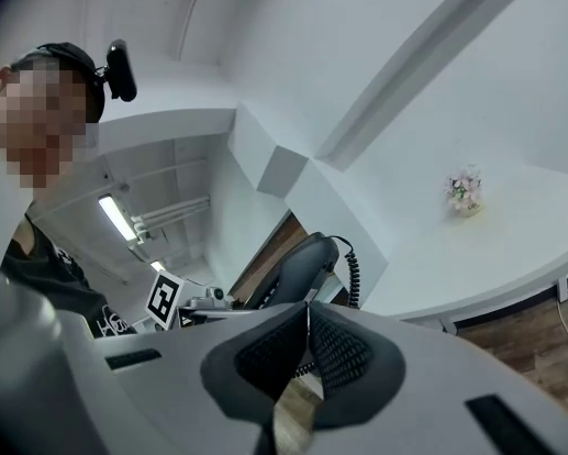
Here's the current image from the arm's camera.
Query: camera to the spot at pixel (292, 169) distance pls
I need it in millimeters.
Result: Looks like 939 millimeters.
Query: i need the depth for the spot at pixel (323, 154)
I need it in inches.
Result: It's about 35.0 inches away.
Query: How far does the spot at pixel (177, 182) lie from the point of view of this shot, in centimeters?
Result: About 231.7 centimeters.
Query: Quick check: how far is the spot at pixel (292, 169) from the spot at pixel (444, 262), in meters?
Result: Around 0.855 meters.
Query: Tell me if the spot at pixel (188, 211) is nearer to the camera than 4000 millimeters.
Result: yes
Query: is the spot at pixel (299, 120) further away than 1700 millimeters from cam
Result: no
